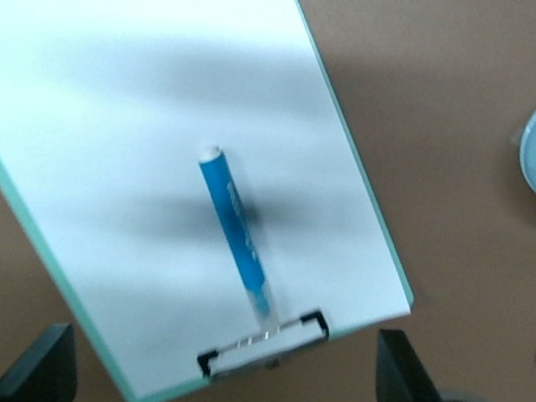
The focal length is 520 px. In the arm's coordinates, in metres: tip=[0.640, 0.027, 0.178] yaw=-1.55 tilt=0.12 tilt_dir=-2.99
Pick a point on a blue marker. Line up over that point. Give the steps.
Blue marker: at (212, 162)
Spot straight below the gripper: (240, 184)
Gap right in the picture ≈ -0.017 m
Gap up in the picture ≈ 0.018 m
Picture right, in the arm's axes = (cos(yaw), sin(yaw)) = (cos(-1.55), sin(-1.55)) = (0.021, -1.000)
Picture up, in the arm's axes = (-sin(yaw), cos(yaw)) = (1.000, 0.021)
Move = gap right × picture right + gap up × picture up = -0.017 × (0.021, -1.000) + 0.018 × (1.000, 0.021) = (0.018, 0.017) m
New position = tip + move = (0.640, 0.027) + (0.018, 0.017) = (0.658, 0.044) m
Distance to move = √(0.018² + 0.017²) = 0.025 m
Lined up before the move (within 0.02 m)? 0.025 ≥ 0.02, so no
